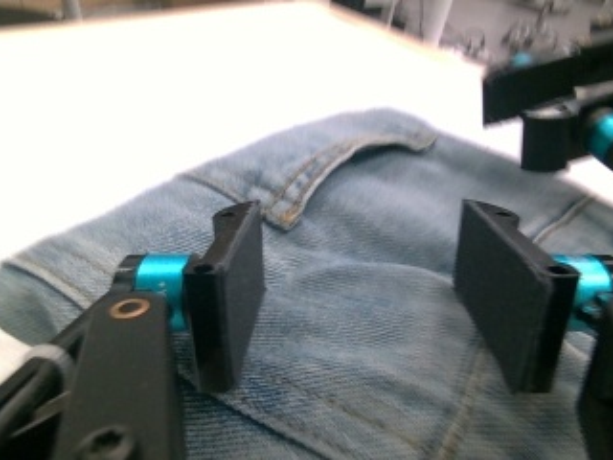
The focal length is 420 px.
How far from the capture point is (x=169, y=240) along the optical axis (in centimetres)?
9.6

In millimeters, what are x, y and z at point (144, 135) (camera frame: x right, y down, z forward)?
(-94, -56, 247)

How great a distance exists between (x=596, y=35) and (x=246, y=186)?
159 mm

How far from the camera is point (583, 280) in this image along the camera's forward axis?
72 millimetres

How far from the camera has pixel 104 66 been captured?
0.997 ft

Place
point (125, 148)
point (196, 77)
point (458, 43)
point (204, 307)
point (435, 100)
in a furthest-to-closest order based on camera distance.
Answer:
1. point (458, 43)
2. point (435, 100)
3. point (196, 77)
4. point (125, 148)
5. point (204, 307)

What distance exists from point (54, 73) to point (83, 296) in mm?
266

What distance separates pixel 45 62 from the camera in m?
0.29

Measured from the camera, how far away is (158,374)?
51 millimetres

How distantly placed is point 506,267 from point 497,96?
124mm

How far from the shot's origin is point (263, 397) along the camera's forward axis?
0.261ft

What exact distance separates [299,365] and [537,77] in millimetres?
162

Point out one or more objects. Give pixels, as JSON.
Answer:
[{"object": "denim", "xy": [368, 324]}]

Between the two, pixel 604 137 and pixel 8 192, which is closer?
pixel 604 137

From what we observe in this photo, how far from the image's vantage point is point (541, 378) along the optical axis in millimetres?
71

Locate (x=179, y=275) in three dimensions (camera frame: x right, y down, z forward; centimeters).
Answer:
(-2.3, 0.8, 7.6)

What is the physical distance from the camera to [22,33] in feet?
1.07

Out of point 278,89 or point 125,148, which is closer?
point 125,148
